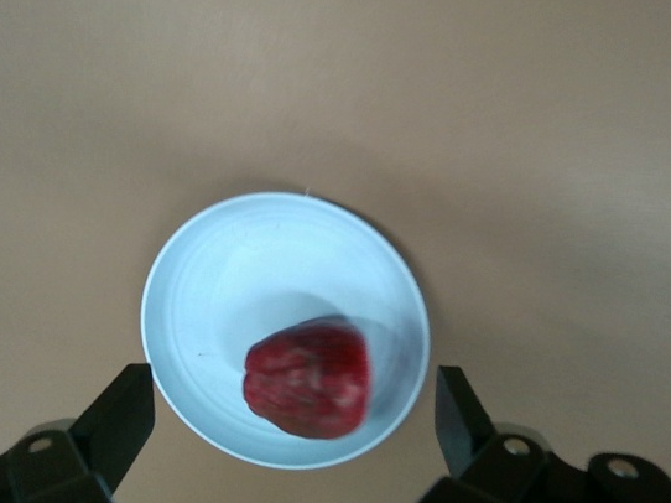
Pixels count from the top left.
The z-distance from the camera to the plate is 0.340 m.
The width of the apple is 0.081 m.
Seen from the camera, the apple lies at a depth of 0.289 m.
